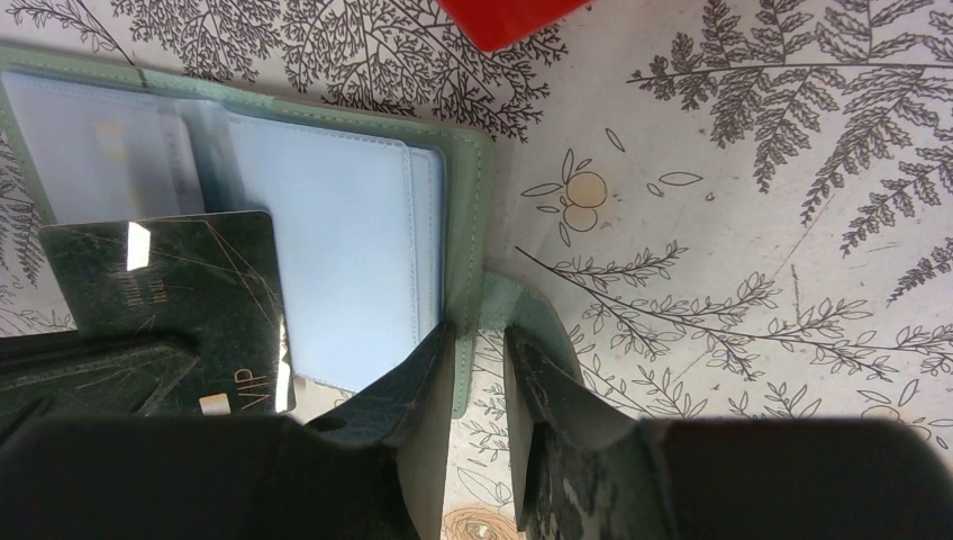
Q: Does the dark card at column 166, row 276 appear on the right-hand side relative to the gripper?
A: no
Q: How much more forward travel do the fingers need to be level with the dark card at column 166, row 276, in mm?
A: 7 mm
